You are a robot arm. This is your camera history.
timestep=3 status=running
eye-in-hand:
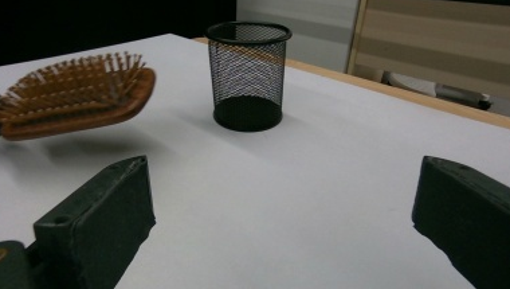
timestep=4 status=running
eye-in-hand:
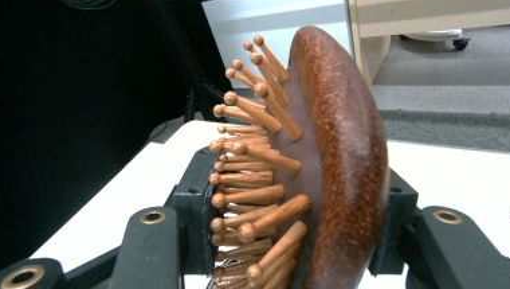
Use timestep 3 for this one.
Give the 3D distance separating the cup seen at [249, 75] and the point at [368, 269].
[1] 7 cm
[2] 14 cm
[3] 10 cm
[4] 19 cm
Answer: [4] 19 cm
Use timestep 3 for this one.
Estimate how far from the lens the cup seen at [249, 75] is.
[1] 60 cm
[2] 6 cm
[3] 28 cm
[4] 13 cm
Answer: [3] 28 cm
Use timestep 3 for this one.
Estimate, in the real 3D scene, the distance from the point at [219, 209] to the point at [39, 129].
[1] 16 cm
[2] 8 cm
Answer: [1] 16 cm
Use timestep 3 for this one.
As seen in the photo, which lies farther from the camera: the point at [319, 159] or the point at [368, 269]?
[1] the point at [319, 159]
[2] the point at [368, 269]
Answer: [1] the point at [319, 159]
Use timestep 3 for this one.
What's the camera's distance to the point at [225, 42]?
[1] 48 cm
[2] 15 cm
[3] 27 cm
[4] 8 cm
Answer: [3] 27 cm
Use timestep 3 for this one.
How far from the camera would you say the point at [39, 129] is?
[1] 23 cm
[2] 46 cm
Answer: [1] 23 cm
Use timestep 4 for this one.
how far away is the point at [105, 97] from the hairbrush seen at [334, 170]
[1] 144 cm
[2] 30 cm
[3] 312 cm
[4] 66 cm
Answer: [1] 144 cm
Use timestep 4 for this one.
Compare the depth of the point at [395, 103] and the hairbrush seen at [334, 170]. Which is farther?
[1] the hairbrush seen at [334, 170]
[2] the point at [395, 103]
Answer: [2] the point at [395, 103]
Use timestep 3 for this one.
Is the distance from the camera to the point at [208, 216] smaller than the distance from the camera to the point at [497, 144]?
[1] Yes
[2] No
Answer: [1] Yes
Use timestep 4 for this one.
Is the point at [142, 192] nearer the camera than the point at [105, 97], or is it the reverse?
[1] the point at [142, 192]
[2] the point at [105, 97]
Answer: [1] the point at [142, 192]
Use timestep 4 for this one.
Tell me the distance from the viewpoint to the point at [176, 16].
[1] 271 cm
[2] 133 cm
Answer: [2] 133 cm
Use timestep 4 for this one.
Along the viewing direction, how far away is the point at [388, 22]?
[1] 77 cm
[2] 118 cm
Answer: [2] 118 cm
